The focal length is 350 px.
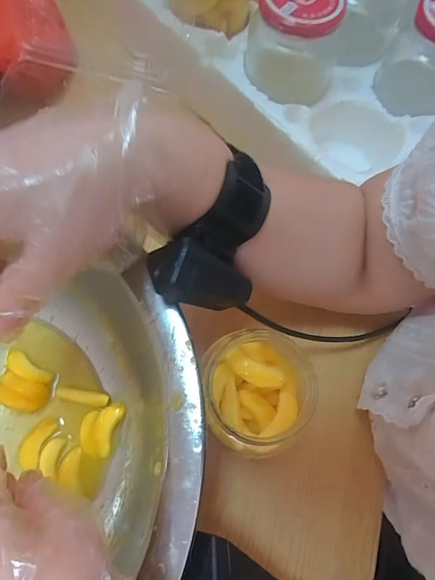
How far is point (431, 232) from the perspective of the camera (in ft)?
0.740

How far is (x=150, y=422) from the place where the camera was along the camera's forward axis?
274mm

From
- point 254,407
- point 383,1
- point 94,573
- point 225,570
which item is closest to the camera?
point 94,573

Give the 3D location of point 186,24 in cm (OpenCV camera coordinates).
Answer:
(-3.0, -25.9, 37.7)

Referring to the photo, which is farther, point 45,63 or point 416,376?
point 45,63

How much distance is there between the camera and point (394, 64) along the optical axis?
1.259 feet

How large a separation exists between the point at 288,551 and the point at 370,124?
405 mm

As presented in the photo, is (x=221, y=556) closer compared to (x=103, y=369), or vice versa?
(x=221, y=556)

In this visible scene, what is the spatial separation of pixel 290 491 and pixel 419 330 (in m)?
0.174

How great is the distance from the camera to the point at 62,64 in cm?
37.7

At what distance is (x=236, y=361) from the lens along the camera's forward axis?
241 mm

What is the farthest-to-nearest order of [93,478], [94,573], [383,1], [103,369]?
[383,1] > [103,369] > [93,478] > [94,573]

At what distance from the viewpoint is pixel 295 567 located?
264 millimetres

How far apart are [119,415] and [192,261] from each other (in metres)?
0.157

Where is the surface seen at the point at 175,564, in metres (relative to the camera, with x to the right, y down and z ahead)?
(-0.021, 0.139, 0.167)

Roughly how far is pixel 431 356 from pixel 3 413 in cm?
34.1

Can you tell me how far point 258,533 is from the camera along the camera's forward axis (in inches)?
10.84

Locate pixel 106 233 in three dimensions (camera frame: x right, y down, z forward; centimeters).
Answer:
(-5.5, -2.7, 18.1)

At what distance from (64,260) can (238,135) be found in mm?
310

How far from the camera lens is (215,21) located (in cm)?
39.1

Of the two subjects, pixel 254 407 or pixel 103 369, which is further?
pixel 103 369

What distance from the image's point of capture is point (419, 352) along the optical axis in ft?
0.862

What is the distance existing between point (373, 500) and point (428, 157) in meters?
0.270
